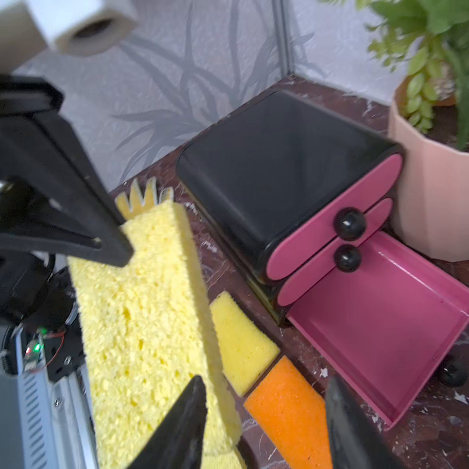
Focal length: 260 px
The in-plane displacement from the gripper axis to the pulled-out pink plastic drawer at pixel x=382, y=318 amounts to 14.8 centimetres right and 14.7 centimetres down.
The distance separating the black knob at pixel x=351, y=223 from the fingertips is 17.8 centimetres.
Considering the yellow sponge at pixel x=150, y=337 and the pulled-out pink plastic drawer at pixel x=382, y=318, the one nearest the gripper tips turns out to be the yellow sponge.
